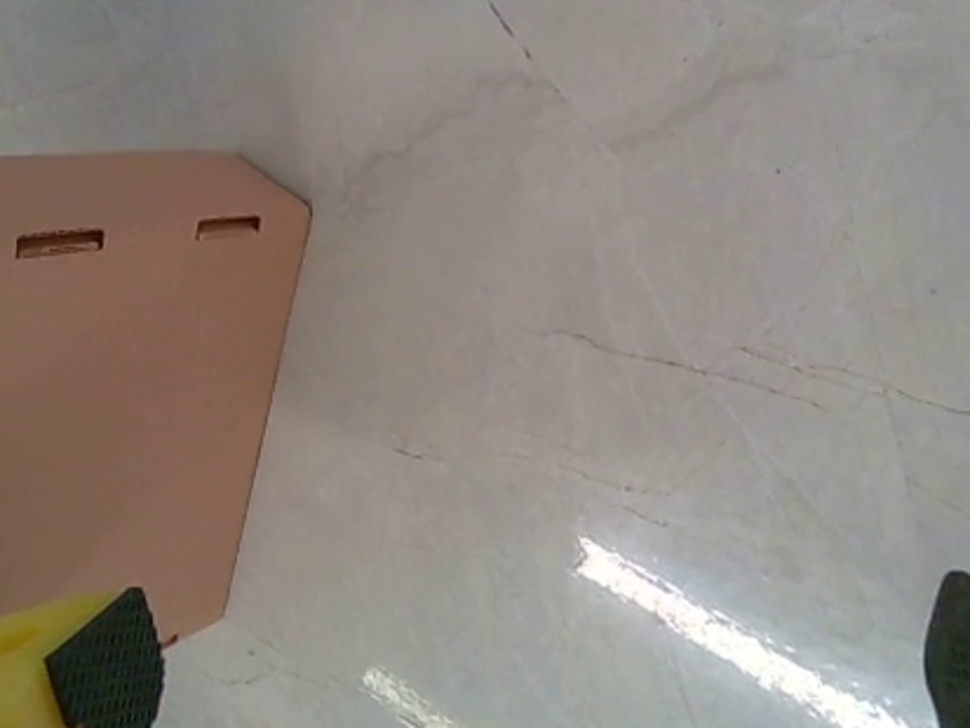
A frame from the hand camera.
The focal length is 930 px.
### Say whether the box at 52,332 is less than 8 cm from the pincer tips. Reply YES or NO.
NO

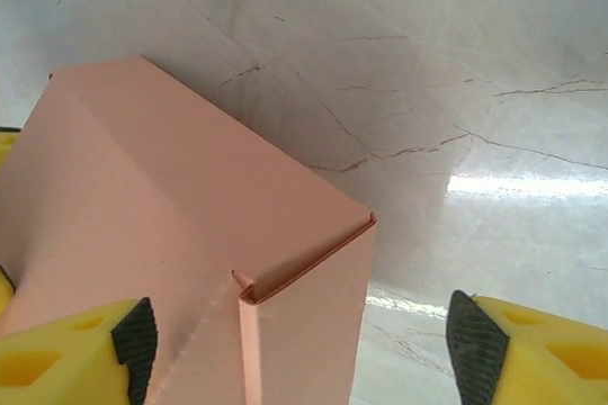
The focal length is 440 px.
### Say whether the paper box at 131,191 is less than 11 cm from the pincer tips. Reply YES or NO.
YES

